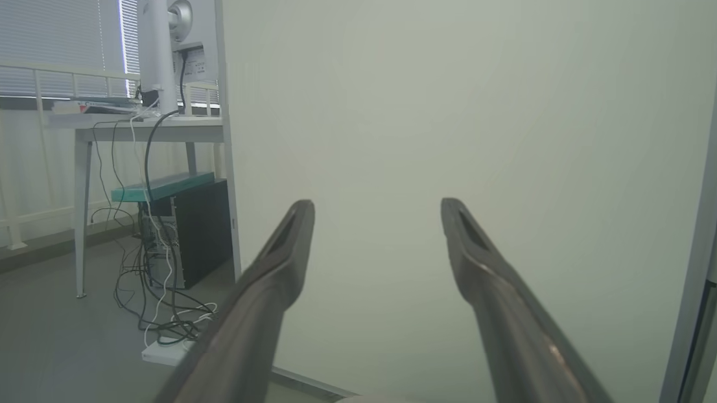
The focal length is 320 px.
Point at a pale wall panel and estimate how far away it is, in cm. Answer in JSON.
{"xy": [488, 101], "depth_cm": 58.2}
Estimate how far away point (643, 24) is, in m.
0.480
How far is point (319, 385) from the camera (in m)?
0.847
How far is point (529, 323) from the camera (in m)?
0.062
